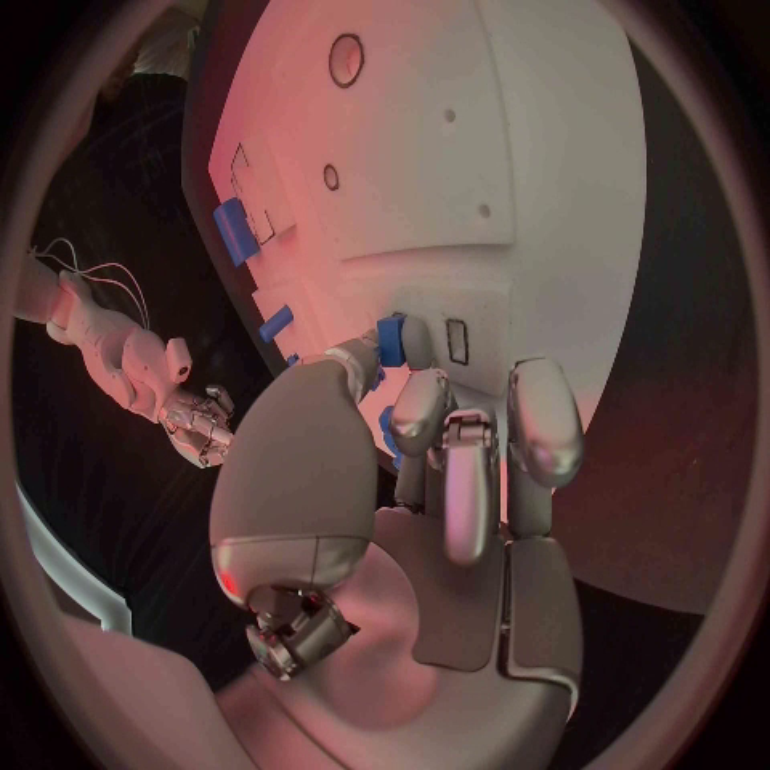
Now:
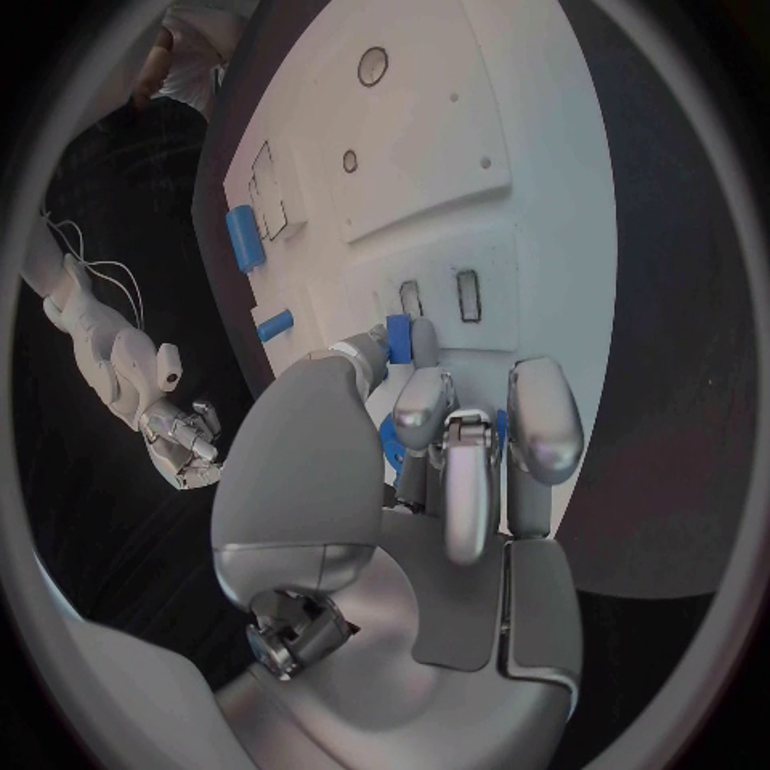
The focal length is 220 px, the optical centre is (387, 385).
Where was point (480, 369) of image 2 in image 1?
[468, 395]
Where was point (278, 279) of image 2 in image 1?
[275, 271]
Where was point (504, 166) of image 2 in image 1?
[508, 219]
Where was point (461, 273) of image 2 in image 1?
[450, 320]
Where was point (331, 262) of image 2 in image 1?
[324, 269]
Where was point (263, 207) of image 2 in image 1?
[250, 207]
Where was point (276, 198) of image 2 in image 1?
[260, 205]
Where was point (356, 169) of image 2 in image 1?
[339, 187]
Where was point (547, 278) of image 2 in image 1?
[541, 340]
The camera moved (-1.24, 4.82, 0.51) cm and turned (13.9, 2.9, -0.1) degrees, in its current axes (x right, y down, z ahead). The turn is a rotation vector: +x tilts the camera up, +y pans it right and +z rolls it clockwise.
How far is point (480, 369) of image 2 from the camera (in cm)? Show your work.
In image 1: (468, 395)
Lens distortion: small
With the camera's turn undone = (468, 395) rotated by (-13.9, -2.9, 0.1) degrees = (459, 450)
Shift in y = 450 - 369 = 81 px
Pixels from centre = 450 - 385 = 65 px
Depth = (focal length * move down - pixels from centre * move ahead) / shift = (220 * 4.82 - 65 * 0.51) / 81 = (1060.4 - 33.15) / 81 = 1027.25 / 81 = 12.7 cm
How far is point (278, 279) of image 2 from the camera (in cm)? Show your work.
In image 1: (275, 271)
Lens distortion: too large to triangulate
Depth ~ 22.4 cm
